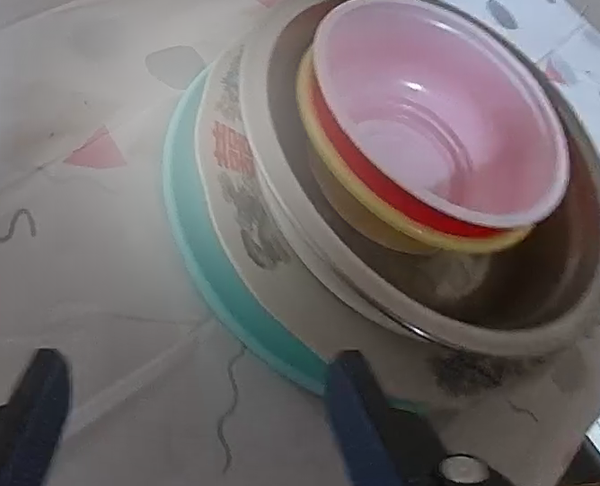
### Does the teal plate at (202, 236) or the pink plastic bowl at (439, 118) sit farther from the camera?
the pink plastic bowl

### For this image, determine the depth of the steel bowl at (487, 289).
about 246 millimeters

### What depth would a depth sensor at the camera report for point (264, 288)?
about 181 millimeters

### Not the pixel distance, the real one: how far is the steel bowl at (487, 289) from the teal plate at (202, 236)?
about 136 millimeters

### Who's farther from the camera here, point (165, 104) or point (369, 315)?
point (165, 104)

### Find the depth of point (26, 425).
about 82 millimeters

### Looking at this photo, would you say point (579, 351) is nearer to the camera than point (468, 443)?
no

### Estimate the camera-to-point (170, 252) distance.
about 209 millimeters

